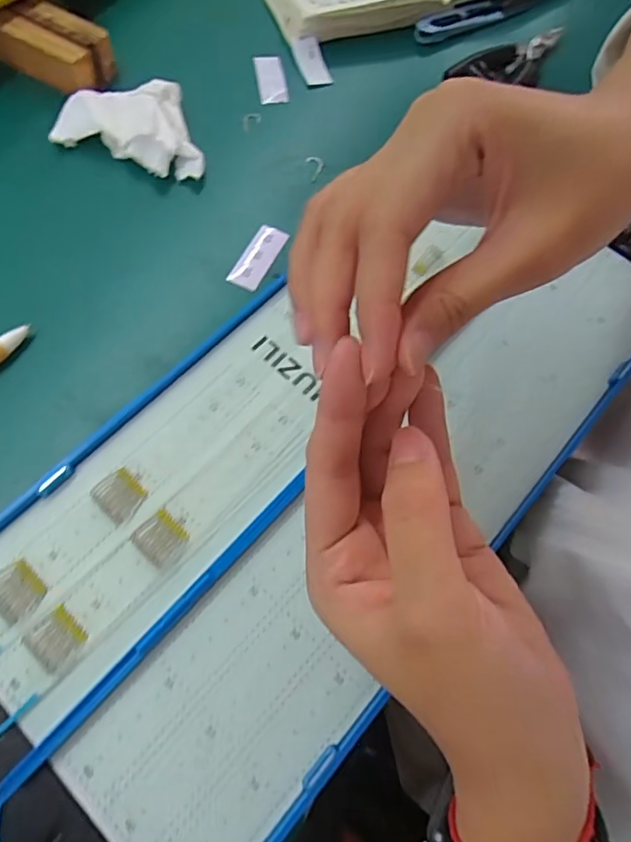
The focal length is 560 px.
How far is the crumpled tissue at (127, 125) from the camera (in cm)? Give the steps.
Edge pixels: (57, 116), (205, 164)
Actual span ≈ 10.0 cm
Span in pixels = √((205 − 57)² + (164 − 116)²) = 156 px
Distance from the camera = focal length × actual span / span in pixels = 560 × 10.0 / 156 = 35.9 cm
